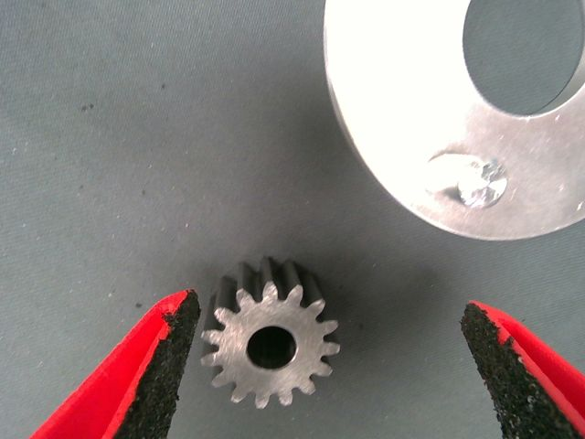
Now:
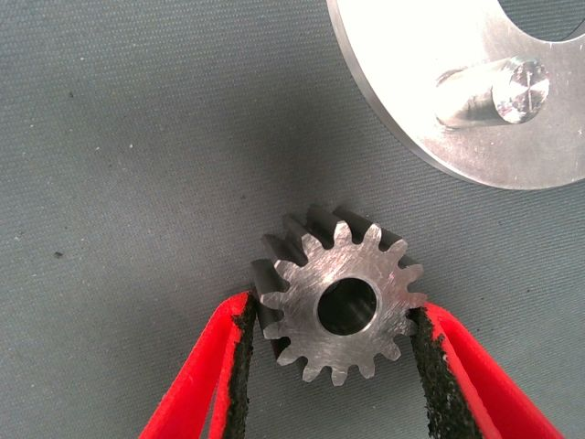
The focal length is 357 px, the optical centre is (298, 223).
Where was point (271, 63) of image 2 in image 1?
[290, 155]
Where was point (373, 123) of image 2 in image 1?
[375, 193]
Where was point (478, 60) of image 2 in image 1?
[462, 139]
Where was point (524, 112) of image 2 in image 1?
[485, 202]
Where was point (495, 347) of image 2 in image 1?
hidden
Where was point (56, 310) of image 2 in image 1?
hidden
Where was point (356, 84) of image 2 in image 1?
[360, 164]
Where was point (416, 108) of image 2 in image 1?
[409, 182]
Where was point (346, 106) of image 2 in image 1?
[352, 181]
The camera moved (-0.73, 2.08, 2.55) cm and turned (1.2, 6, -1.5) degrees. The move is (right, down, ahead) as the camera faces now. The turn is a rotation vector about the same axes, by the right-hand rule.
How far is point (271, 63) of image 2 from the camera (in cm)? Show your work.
In image 1: (290, 155)
Lens distortion: small
With the camera's turn undone = (290, 155) rotated by (-1.2, -6, 1.5) degrees = (254, 162)
Parallax in y = 162 - 63 = 99 px
Pixels from centre = 162 - 223 = -61 px
Depth = (focal length * move down - pixels from centre * move ahead) / parallax = (357 * 2.08 - (-61) * 2.55) / 99 = (742.56 - (-155.55)) / 99 = 898.11 / 99 = 9.1 cm
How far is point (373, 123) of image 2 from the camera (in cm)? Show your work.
In image 1: (375, 193)
Lens distortion: small
With the camera's turn undone = (375, 193) rotated by (-1.2, -6, 1.5) degrees = (337, 202)
Parallax in y = 202 - 123 = 79 px
Pixels from centre = 202 - 223 = -21 px
Depth = (focal length * move down - pixels from centre * move ahead) / parallax = (357 * 2.08 - (-21) * 2.55) / 79 = (742.56 - (-53.55)) / 79 = 796.11 / 79 = 10.1 cm
